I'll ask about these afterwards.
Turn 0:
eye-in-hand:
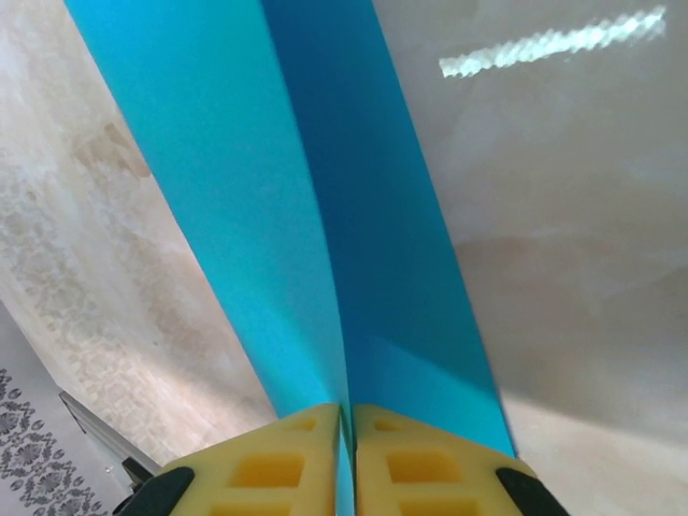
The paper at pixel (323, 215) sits 0.095 m from the camera.
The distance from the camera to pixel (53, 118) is 0.168 m.
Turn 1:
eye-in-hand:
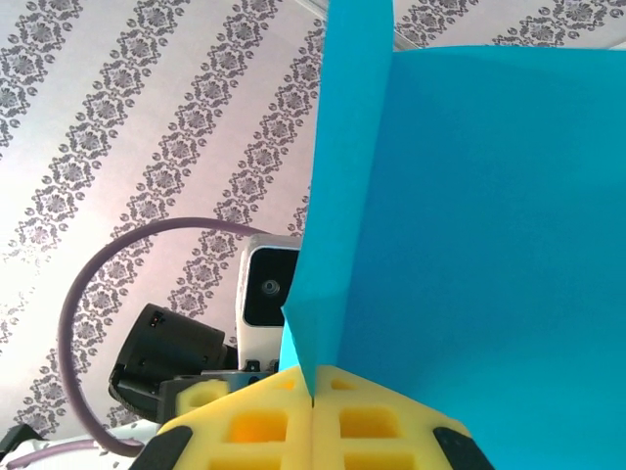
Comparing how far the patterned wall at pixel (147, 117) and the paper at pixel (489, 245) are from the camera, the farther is the patterned wall.
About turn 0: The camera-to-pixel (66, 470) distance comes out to 0.609 m.
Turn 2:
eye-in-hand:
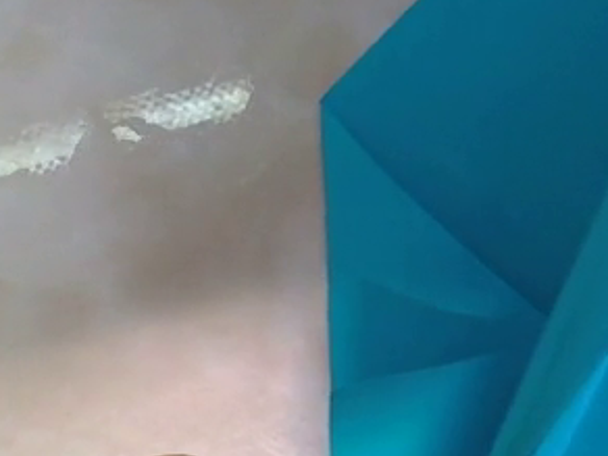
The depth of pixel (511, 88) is 0.121 m.
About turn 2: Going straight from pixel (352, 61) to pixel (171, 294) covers 0.045 m.
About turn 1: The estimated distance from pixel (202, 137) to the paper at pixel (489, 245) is 0.554 m.
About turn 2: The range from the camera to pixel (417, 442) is 0.133 m.
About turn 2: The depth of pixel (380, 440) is 0.134 m.
